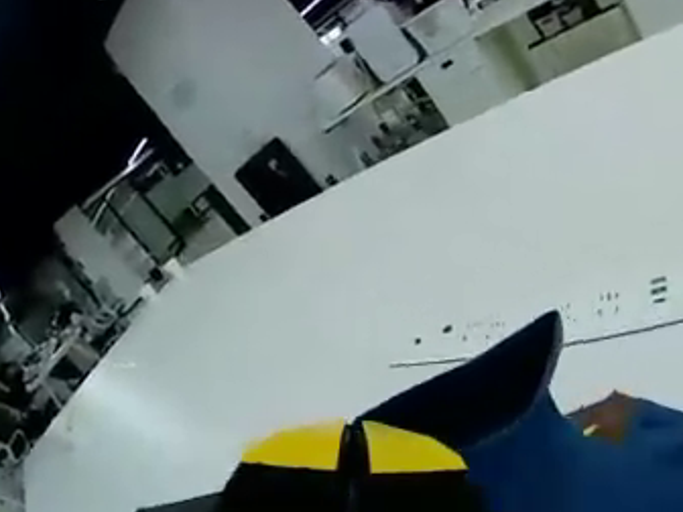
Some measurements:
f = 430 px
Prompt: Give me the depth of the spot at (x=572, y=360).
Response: 270 millimeters

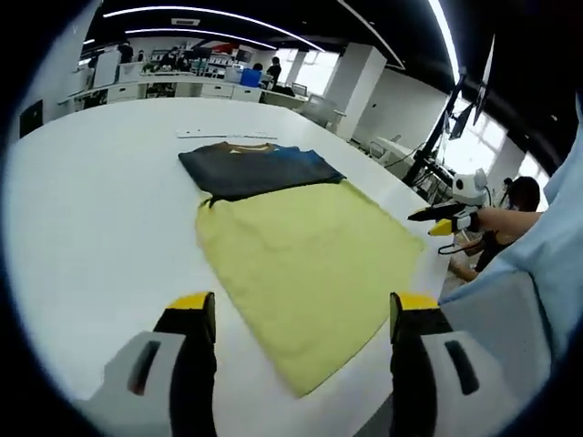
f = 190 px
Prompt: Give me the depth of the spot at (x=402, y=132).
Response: 3988 millimeters

